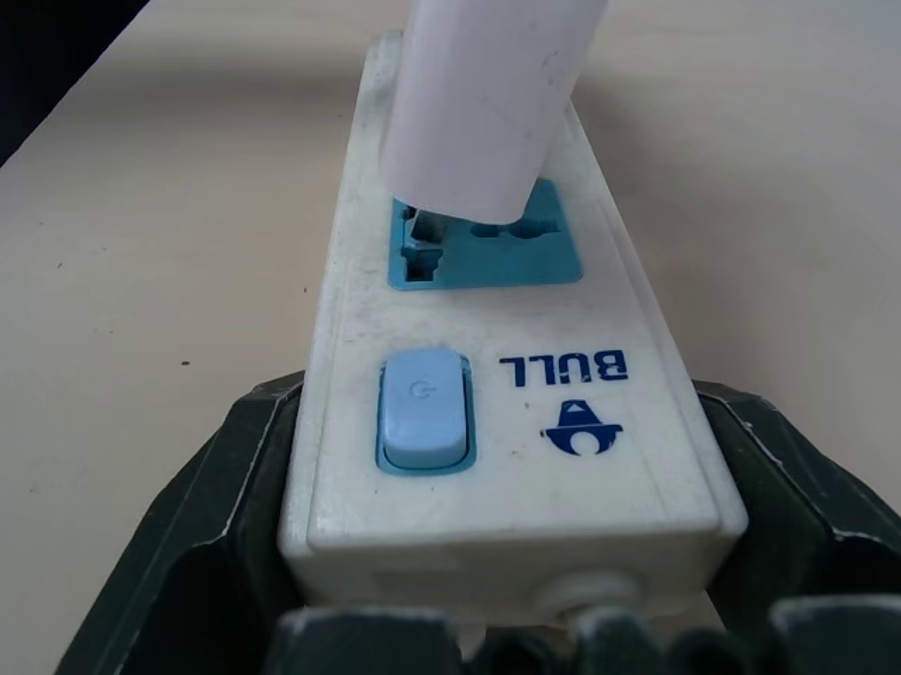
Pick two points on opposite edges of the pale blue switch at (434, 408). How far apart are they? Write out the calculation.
Physical size: about 1.0 cm
Edge pixels: (382, 408), (465, 408)
Size in the image = 465 - 382 = 83 px
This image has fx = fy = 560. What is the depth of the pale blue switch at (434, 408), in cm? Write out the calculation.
Depth = focal length * physical size / size in the image = 560 * 1.0 / 83 = 6.7 cm
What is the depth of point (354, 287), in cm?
8.9
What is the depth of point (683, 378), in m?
0.075
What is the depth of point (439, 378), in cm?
7.3
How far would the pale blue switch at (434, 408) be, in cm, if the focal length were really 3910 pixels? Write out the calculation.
Depth = focal length * physical size / size in the image = 3910 * 1.0 / 83 = 47.1 cm
